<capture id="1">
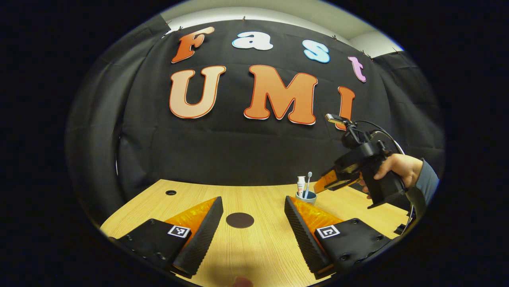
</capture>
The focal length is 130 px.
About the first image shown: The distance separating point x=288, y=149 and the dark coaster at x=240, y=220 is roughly 0.47 m.
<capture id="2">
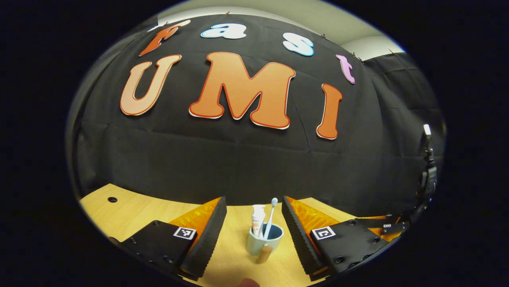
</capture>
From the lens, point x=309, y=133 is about 0.55 m away.
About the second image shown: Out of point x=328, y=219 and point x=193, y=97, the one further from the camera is point x=193, y=97.
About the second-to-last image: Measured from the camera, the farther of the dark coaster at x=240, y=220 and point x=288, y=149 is point x=288, y=149.
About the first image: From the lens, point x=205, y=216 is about 0.09 m away.
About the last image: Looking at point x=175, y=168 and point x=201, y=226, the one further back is point x=175, y=168.
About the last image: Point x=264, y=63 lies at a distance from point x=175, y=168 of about 0.62 m.
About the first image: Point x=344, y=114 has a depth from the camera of 0.65 m.
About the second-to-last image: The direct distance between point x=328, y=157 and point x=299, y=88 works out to 0.52 m.
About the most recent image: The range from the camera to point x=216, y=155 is 0.46 m.
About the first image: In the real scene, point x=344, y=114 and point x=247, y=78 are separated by 0.65 m, point to point.
